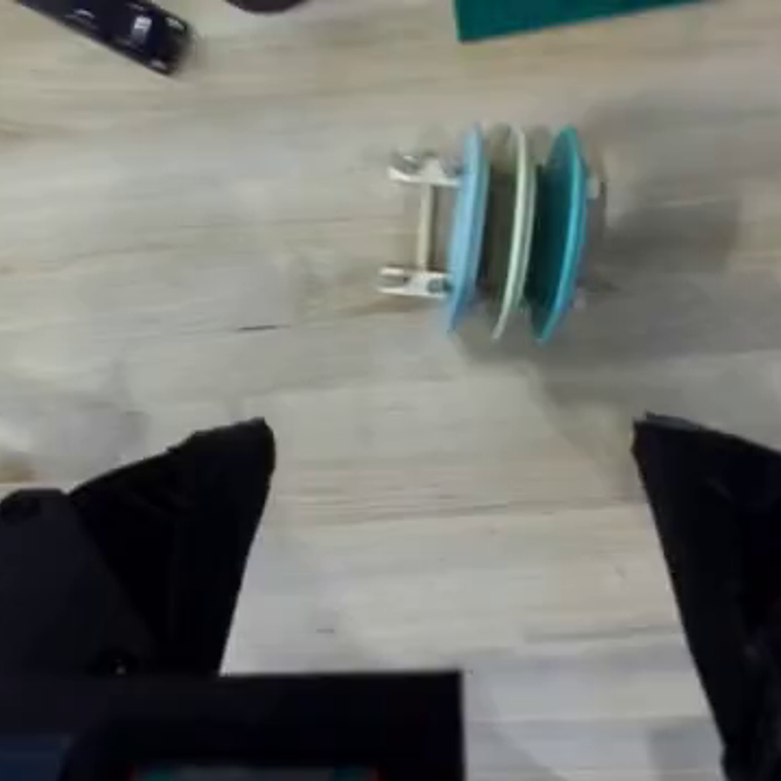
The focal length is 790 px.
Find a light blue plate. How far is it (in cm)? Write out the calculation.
Pixel: (474, 183)
Edges: (454, 329), (481, 129)
Apparent size = sqrt((481 - 454)**2 + (329 - 129)**2) = 202 px
Actual size ~ 10.2 cm
Distance from the camera = focal length * actual size / apparent size = 790 * 10.2 / 202 = 39.9 cm
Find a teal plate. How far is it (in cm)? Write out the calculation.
Pixel: (560, 209)
Edges: (546, 340), (573, 129)
Apparent size = sqrt((573 - 546)**2 + (340 - 129)**2) = 213 px
Actual size ~ 10.6 cm
Distance from the camera = focal length * actual size / apparent size = 790 * 10.6 / 213 = 39.3 cm
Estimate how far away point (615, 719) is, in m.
0.528
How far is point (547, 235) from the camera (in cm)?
41.8
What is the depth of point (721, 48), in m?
0.467
